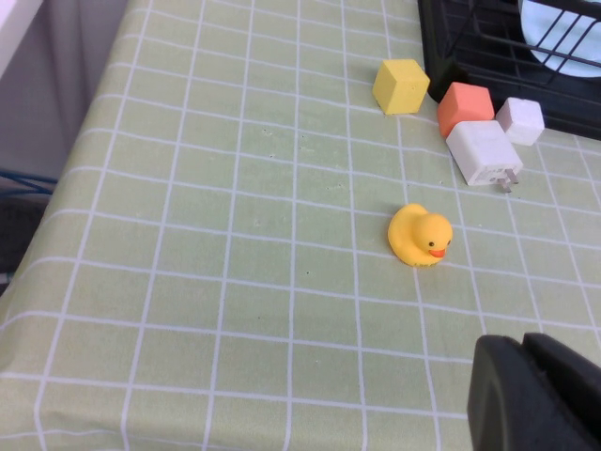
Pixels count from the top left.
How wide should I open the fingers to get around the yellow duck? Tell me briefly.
Somewhere near 48 mm.
